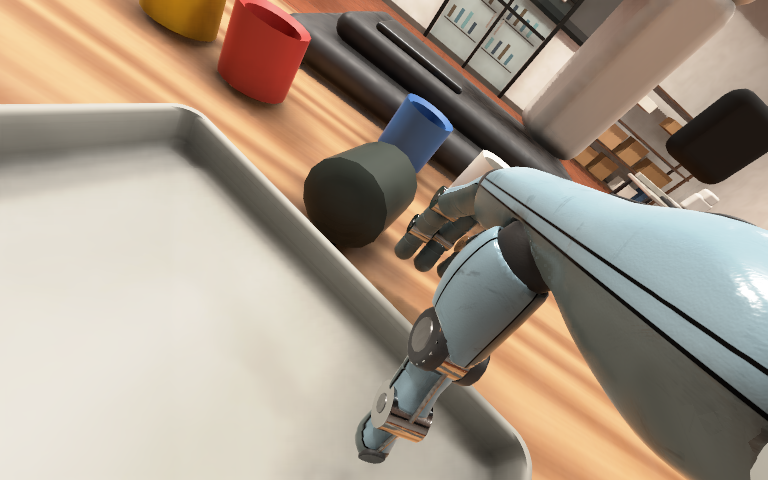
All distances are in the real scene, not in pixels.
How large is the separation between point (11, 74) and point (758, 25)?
475.85 inches

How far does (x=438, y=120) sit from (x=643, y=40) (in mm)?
388

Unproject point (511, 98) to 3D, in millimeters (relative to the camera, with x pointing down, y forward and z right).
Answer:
(-3918, 9106, 3530)

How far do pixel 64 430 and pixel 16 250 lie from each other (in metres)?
0.08

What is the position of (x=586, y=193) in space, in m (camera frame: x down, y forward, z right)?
(-0.013, 0.091, 0.056)

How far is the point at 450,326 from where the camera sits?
0.11 meters

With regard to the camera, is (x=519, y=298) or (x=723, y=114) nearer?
(x=519, y=298)

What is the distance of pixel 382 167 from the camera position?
0.24 meters

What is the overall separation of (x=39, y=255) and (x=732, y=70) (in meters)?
12.14

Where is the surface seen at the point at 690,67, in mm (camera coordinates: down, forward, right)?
(-4179, 7967, 7425)

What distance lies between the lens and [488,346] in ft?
0.36

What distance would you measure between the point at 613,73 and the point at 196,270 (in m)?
0.69

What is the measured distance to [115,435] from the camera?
0.408ft

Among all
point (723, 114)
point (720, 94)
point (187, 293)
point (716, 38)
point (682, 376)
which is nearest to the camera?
point (682, 376)

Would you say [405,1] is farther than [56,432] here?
Yes

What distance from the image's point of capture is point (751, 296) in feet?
0.15

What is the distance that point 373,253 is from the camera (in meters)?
0.29

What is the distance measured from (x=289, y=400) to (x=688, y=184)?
12.88 metres

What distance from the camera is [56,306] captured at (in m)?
0.14

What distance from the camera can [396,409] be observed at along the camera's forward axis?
124 millimetres

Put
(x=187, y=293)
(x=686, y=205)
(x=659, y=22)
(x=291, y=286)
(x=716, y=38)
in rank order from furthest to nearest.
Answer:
(x=716, y=38) > (x=686, y=205) > (x=659, y=22) > (x=291, y=286) > (x=187, y=293)

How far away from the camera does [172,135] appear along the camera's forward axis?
22.8 centimetres
